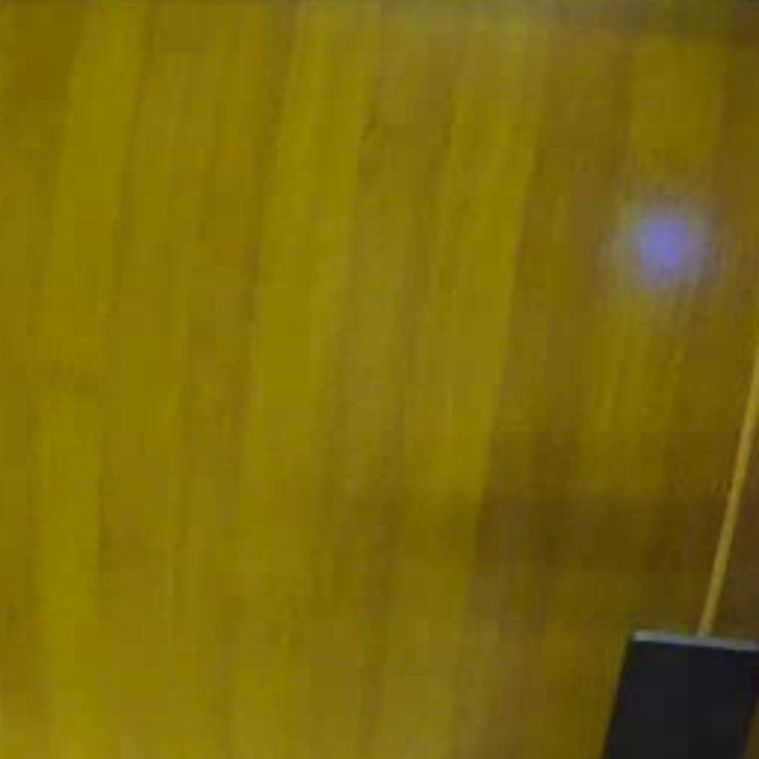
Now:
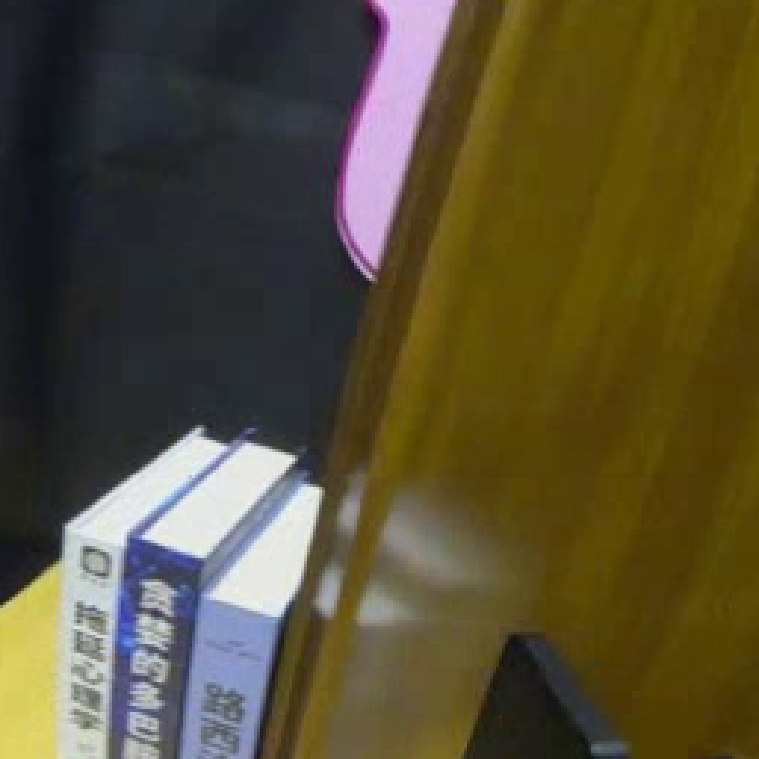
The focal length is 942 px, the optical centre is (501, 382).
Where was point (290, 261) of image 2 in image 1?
hidden
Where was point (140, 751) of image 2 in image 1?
out of view
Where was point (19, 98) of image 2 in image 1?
out of view
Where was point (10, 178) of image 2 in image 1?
out of view
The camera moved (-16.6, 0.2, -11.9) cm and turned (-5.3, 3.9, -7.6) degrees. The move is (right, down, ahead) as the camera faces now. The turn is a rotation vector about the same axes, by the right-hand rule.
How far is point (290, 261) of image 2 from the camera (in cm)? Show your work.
In image 1: hidden, so can't triangulate
Depth ≈ 72.1 cm
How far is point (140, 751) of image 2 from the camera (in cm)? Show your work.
In image 1: out of view, so can't triangulate
Depth ≈ 40.8 cm
